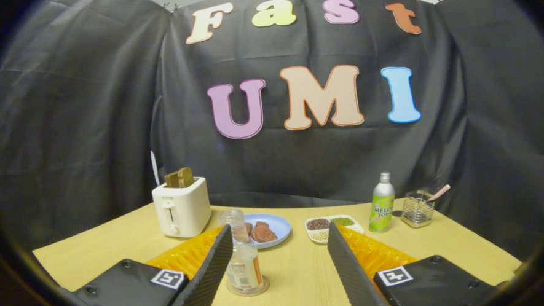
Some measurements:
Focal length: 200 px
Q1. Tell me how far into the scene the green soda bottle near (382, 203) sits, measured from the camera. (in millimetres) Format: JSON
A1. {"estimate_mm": 446}

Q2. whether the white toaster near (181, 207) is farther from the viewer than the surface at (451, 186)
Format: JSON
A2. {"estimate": false}

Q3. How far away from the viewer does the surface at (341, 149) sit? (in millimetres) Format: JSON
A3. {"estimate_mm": 808}

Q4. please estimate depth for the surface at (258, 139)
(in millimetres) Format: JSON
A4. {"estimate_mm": 888}

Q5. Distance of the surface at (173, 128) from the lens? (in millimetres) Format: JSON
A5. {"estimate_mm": 994}

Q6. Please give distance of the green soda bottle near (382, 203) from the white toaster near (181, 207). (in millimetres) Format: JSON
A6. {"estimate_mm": 512}

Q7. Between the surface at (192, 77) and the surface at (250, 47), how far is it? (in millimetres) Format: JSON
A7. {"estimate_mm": 366}

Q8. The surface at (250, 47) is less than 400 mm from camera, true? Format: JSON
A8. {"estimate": false}

